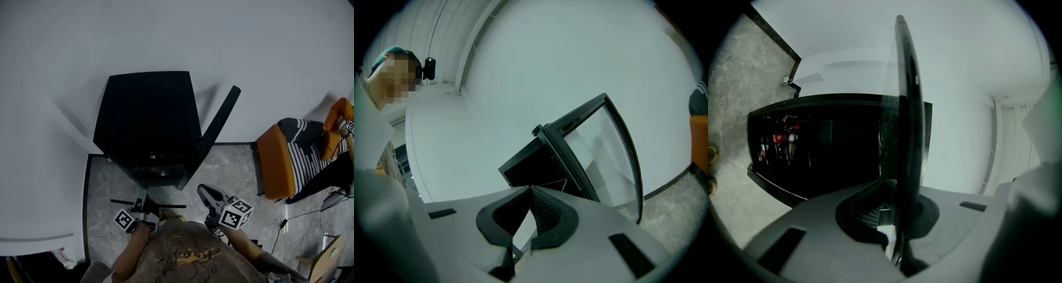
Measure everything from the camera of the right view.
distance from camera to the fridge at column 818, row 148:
46.8cm
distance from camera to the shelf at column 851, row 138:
48.9cm
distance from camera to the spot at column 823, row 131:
46.0cm
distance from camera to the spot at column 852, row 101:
20.3cm
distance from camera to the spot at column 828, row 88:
53.2cm
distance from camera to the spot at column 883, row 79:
55.9cm
